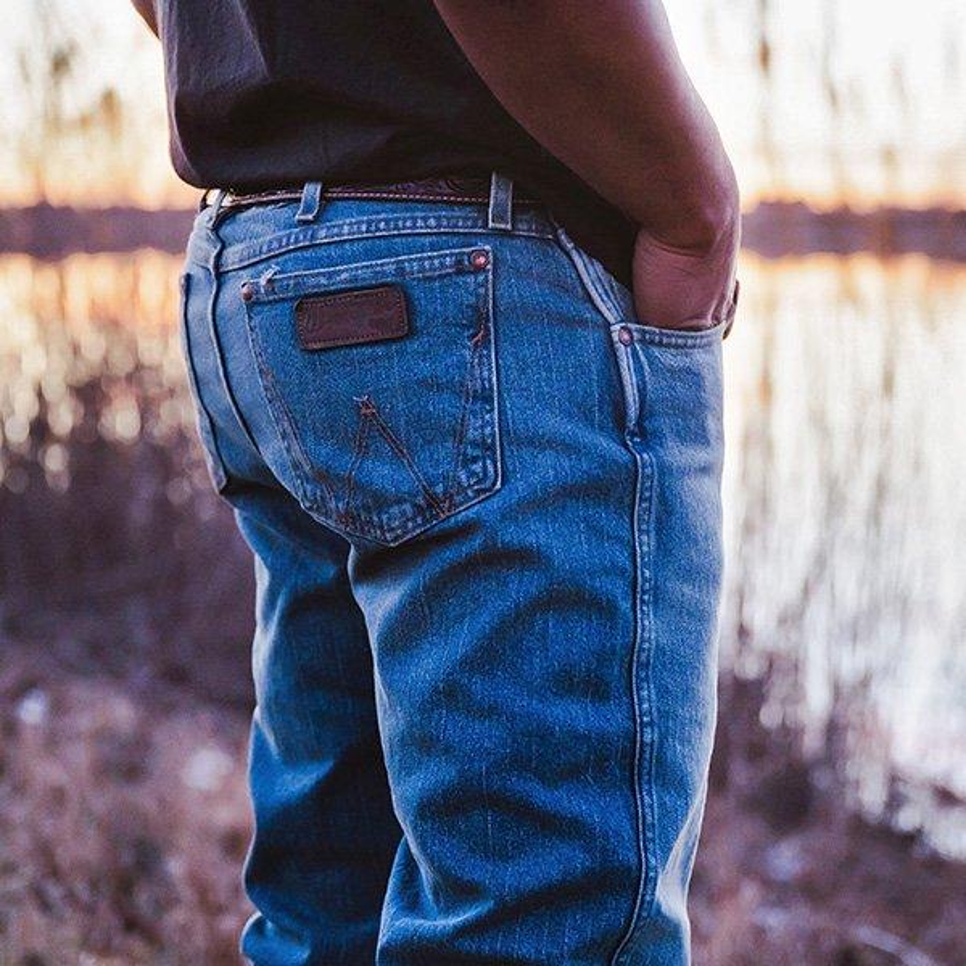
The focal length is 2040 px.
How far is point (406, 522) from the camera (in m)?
1.399
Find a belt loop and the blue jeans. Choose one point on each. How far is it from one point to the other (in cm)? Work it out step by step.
Belt loop: at (501, 203), depth ≈ 140.4 cm
Blue jeans: at (461, 585), depth ≈ 138.5 cm
Offset in the image plane ≈ 26.4 cm
Depth offset = 140.4 − 138.5 = 1.9 cm
Straight-line distance = √(offset in the image plane² + depth offset²) = √(26.4² + 1.9²) = 26.5 cm
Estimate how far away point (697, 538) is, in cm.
143.2
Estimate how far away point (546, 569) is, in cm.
136.9
